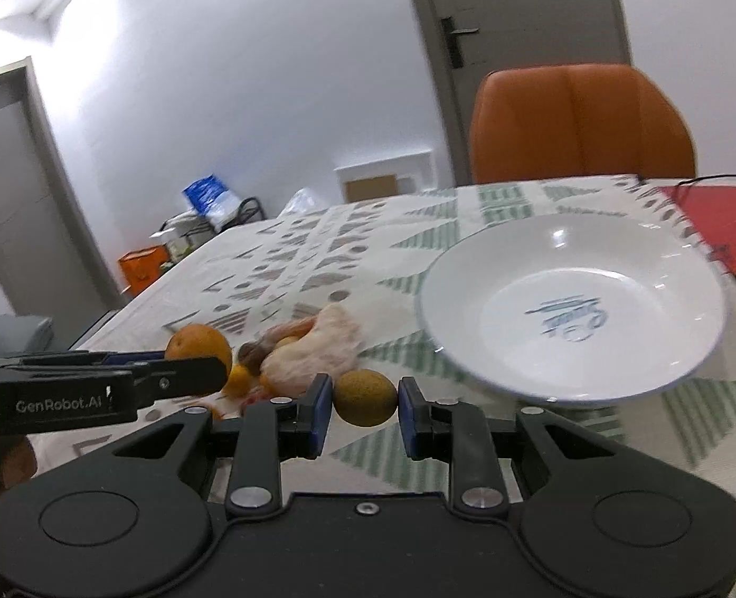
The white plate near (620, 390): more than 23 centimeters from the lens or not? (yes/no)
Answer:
no
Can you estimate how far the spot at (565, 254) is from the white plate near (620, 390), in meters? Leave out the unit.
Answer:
0.155
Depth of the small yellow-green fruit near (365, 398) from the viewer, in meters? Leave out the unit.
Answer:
0.128
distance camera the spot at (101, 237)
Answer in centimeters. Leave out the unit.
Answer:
232.1
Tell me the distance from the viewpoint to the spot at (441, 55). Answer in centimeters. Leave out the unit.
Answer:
136.9
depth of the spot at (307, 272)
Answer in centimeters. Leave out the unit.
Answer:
39.8
